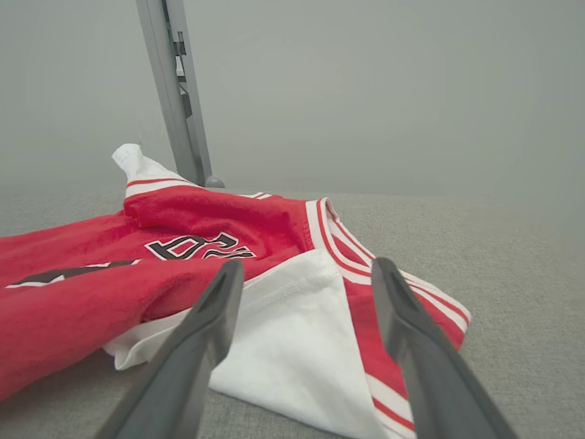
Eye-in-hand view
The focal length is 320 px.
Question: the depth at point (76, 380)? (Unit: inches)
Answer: approximately 6.5 in

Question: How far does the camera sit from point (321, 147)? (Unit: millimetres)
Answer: approximately 599 mm

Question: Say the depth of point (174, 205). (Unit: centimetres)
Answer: approximately 26.0 cm

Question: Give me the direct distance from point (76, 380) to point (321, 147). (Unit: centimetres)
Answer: approximately 51.5 cm

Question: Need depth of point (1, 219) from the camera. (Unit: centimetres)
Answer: approximately 30.5 cm

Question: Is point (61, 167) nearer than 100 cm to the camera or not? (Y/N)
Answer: Y

